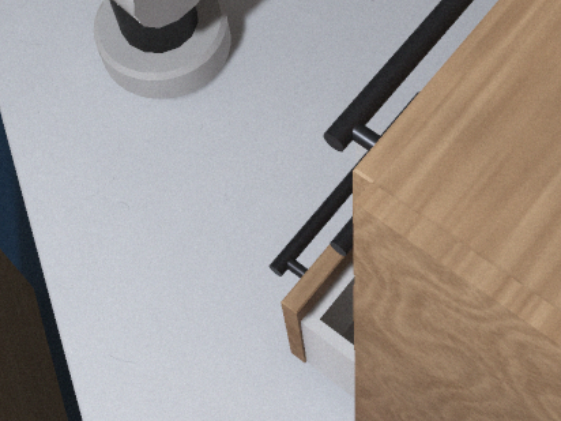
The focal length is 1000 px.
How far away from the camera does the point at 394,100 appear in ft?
2.518

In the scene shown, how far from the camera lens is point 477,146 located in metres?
0.341

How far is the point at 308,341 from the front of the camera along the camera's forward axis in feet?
2.052

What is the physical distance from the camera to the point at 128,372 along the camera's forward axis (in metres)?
0.693

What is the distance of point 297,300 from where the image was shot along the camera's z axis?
0.584m

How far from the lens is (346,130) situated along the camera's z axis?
16.29 inches

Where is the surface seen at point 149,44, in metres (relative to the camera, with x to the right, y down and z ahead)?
(-0.098, -0.124, 0.748)

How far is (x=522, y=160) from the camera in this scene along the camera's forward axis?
337 millimetres

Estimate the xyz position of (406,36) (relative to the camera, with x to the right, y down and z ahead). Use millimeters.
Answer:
(100, -138, 791)

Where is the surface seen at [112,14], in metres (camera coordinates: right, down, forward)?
(-0.130, -0.151, 0.775)

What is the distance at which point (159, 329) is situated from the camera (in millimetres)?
705

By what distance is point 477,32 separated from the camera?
0.373 metres
